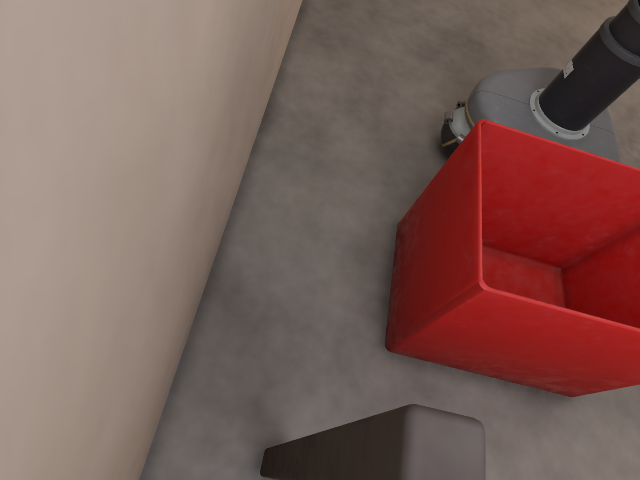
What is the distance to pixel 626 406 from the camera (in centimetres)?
118.7

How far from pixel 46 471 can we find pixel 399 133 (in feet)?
4.393

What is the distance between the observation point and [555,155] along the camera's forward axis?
953 millimetres

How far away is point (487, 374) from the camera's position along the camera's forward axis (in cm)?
111.3

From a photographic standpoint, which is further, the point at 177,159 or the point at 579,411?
the point at 579,411

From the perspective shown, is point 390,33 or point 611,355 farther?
point 390,33

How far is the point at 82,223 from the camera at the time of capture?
29.2 centimetres

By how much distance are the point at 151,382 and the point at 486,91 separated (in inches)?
45.53

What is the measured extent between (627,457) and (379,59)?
4.778ft

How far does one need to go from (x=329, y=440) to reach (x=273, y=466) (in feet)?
1.247

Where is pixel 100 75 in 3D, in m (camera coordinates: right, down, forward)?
(-0.133, -0.099, 0.261)

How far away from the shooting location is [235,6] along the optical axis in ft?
1.865

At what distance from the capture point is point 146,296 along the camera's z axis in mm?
519

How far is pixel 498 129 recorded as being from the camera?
0.919 m

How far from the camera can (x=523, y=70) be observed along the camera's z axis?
135.2 centimetres

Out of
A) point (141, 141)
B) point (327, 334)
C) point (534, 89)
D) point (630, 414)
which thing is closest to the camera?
point (141, 141)

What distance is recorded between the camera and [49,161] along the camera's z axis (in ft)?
0.760

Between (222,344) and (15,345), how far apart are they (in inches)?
31.26

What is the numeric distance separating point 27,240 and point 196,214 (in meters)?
0.469

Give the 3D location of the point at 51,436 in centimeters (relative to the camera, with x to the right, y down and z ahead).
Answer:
(-21.2, 15.5, 34.1)

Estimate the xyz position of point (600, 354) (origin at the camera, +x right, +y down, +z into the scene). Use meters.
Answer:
(0.560, 0.229, 0.863)

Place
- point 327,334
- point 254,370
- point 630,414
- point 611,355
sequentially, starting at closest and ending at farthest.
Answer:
1. point 611,355
2. point 254,370
3. point 327,334
4. point 630,414
